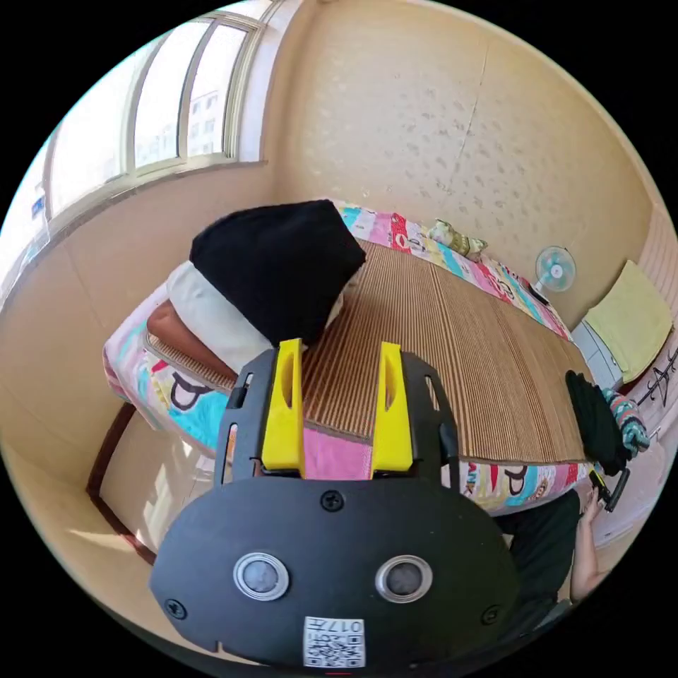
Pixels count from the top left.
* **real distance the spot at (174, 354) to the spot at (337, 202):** 146.2 centimeters
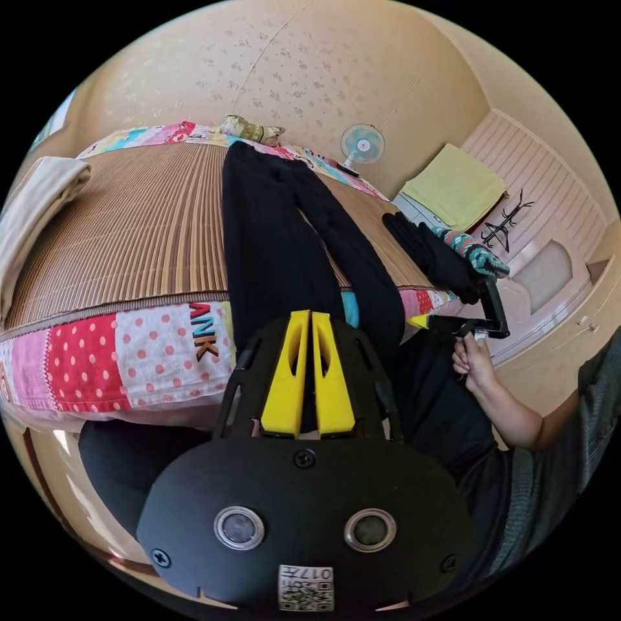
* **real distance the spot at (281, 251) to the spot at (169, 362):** 19.6 centimeters
